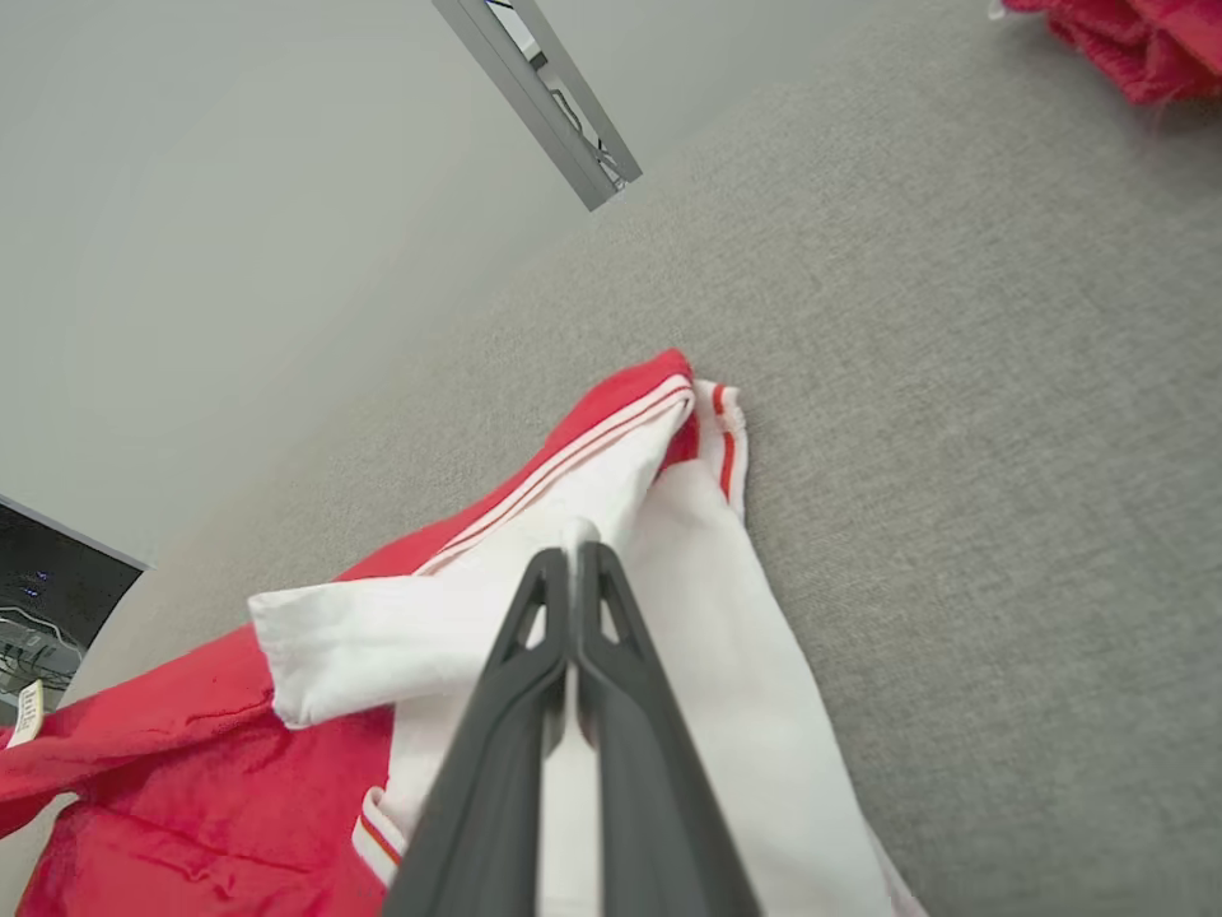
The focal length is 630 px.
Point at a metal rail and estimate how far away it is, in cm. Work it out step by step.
Location: (540, 94)
Edge pixels: (512, 106), (573, 60)
Apparent span = sqrt((573 - 512)^2 + (106 - 60)^2) = 76 px
Physical span: about 6.9 cm
Depth = focal length * physical span / apparent span = 630 * 6.9 / 76 = 57.2 cm
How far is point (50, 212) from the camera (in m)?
0.660
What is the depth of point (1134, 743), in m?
0.105
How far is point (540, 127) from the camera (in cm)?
61.5
